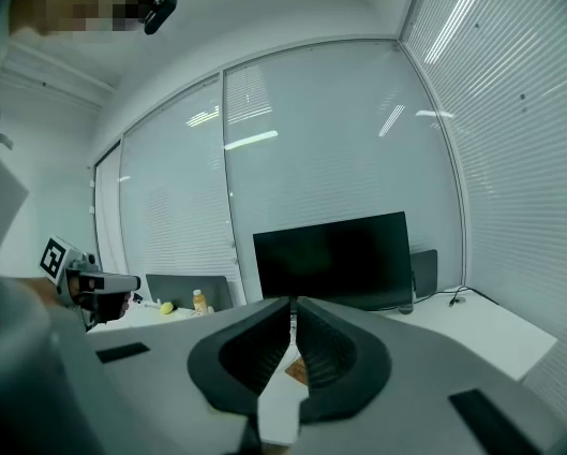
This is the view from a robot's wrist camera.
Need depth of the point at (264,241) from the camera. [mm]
Roughly 663 mm.
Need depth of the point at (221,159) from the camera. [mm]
Roughly 858 mm.
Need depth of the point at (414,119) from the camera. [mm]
Roughly 591 mm.
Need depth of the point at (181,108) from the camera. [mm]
Roughly 939 mm.
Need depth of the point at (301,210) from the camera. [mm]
Roughly 765 mm.
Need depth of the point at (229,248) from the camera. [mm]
Roughly 864 mm.
